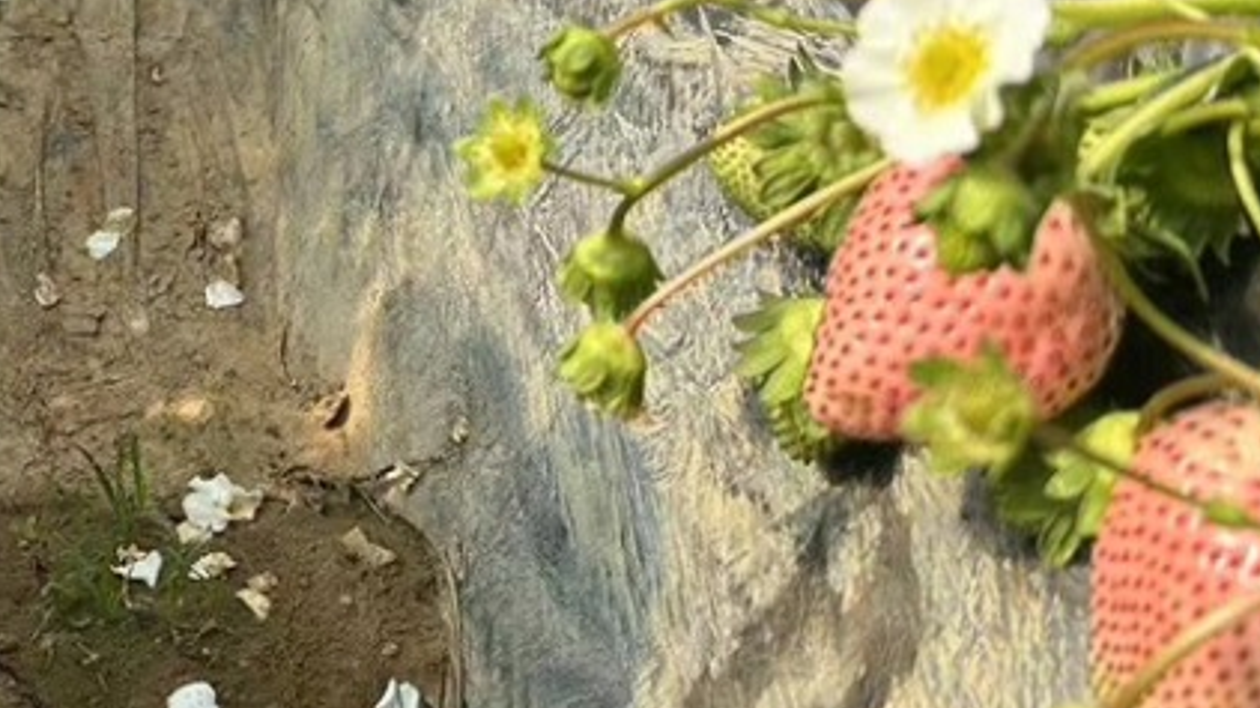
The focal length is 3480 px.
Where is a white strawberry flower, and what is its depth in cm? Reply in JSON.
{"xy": [939, 61], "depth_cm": 41.7}
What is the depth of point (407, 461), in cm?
63.0
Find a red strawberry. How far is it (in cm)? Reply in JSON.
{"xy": [953, 312], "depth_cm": 45.2}
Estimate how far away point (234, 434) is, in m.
0.663
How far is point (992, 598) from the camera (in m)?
0.468
